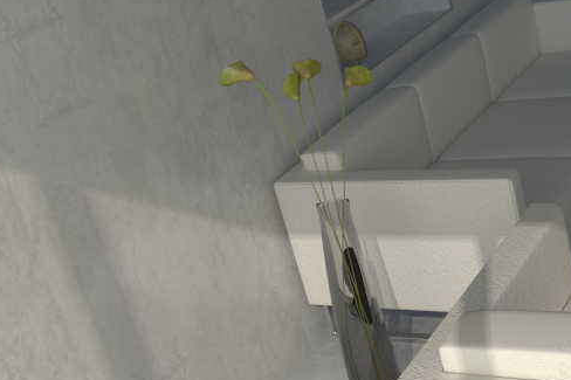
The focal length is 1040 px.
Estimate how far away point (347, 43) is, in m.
3.81
